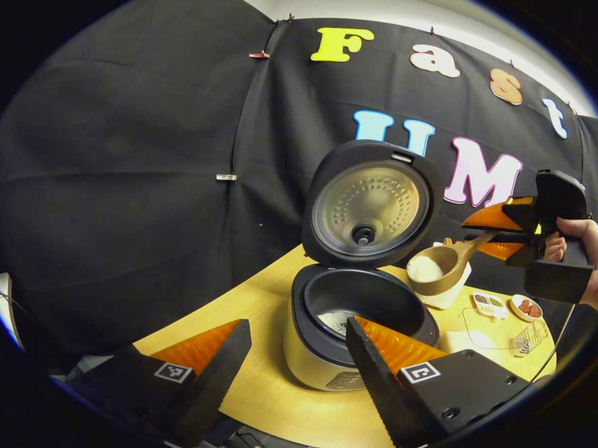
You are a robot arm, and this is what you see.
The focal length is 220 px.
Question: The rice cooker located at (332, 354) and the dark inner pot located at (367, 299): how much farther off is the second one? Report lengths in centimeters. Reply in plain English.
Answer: My estimate is 19.6 cm.

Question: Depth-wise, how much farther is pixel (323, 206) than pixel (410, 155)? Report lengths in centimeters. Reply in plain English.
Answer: 7.8 cm behind.

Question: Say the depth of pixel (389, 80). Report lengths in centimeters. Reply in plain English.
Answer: The camera is 69.9 cm from pixel (389, 80).

